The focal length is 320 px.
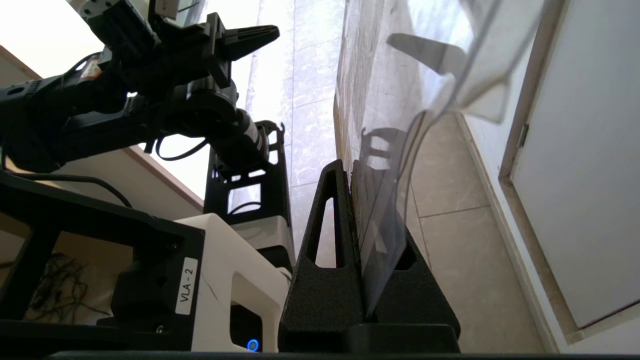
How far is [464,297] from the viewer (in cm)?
119.5

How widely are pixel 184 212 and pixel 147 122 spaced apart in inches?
41.95

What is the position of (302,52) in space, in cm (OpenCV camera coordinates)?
(-14.8, -88.2, 223.0)

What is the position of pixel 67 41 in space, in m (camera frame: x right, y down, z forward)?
(-0.765, -0.418, 0.964)

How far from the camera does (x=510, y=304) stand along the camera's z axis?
113.9 cm

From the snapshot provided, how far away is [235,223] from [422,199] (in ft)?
3.52

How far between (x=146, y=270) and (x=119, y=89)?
0.33m

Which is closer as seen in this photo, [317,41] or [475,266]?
[475,266]

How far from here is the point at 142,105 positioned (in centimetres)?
47.4

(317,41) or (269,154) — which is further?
(317,41)

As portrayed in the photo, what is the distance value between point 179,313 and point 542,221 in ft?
3.47

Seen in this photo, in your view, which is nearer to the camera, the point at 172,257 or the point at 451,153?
the point at 172,257

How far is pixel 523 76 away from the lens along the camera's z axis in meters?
0.83

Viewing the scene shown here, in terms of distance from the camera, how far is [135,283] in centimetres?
23.3

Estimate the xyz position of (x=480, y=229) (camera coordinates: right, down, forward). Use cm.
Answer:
(62.4, 19.2, 130.2)

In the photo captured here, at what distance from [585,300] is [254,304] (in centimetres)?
85.5

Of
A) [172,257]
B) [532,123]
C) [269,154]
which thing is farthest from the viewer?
[532,123]

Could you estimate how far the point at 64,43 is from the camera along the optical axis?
955 mm

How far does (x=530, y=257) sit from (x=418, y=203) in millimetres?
490

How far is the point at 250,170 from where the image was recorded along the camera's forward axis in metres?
0.59

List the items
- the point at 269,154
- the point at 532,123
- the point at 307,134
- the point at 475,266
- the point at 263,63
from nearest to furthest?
1. the point at 269,154
2. the point at 532,123
3. the point at 475,266
4. the point at 307,134
5. the point at 263,63

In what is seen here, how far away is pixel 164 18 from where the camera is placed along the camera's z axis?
39.2 centimetres

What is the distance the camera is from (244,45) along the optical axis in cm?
42.7
